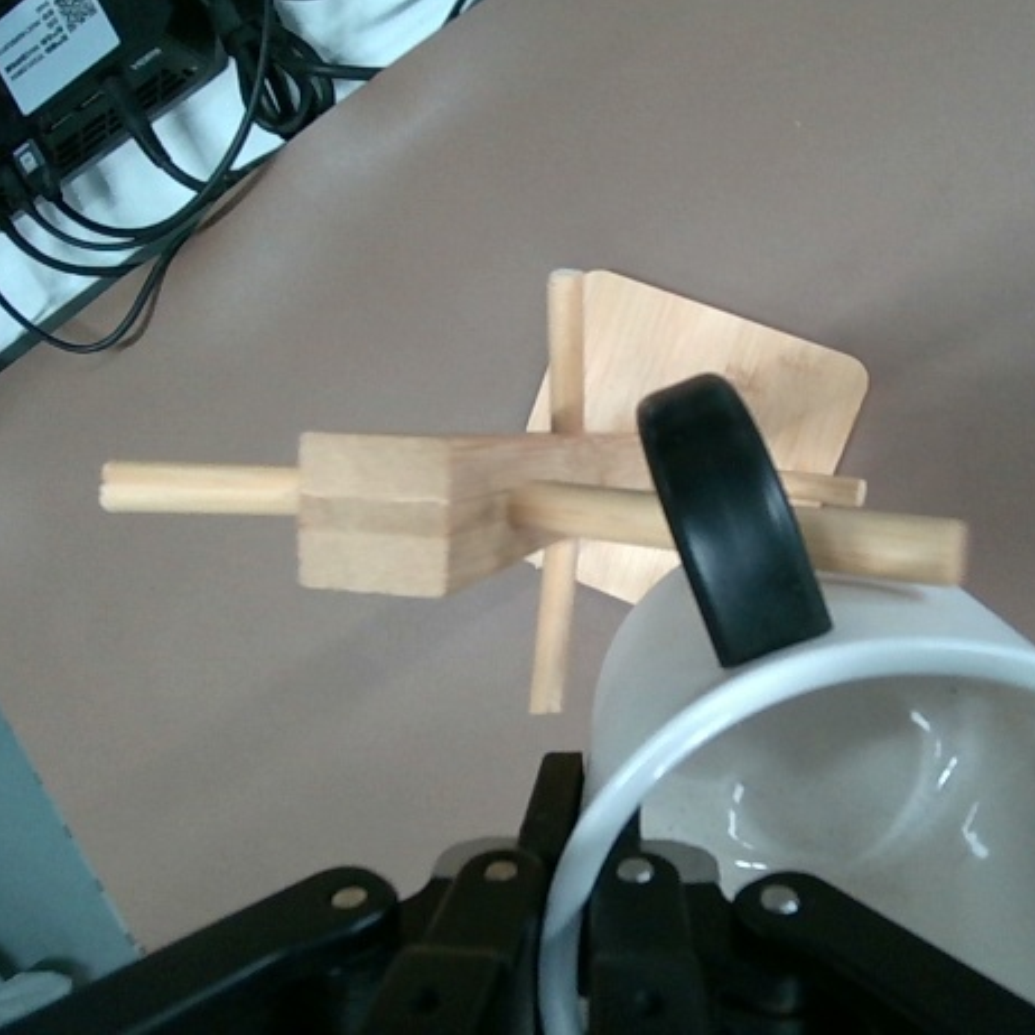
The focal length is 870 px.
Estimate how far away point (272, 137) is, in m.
0.49
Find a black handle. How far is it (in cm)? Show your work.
Pixel: (713, 473)
Endpoints: (681, 384), (778, 647)
Apparent span = √((778 - 681)² + (647 - 384)²) = 280 px
True span ≈ 3.7 cm
Distance = focal length · true span / apparent span = 870 · 3.7 / 280 = 11.5 cm
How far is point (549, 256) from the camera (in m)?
0.47
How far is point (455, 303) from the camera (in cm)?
48.2
